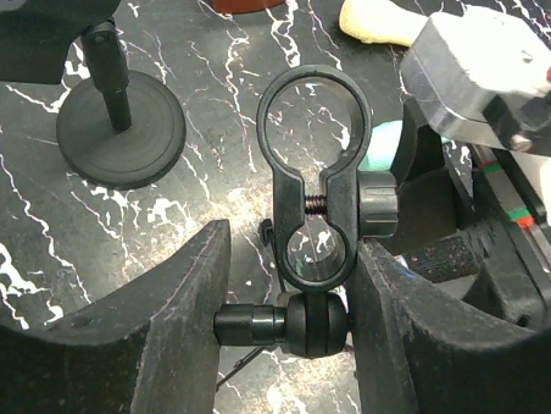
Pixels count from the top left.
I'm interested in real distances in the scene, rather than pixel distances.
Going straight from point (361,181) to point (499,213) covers 8.1 cm.
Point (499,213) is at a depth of 17.5 cm.
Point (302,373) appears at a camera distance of 43.2 cm.
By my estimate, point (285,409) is 42.4 cm from the camera.
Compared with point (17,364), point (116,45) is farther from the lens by 24.4 cm.
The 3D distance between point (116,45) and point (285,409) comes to 32.3 cm.
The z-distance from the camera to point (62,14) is 20.9 cm.
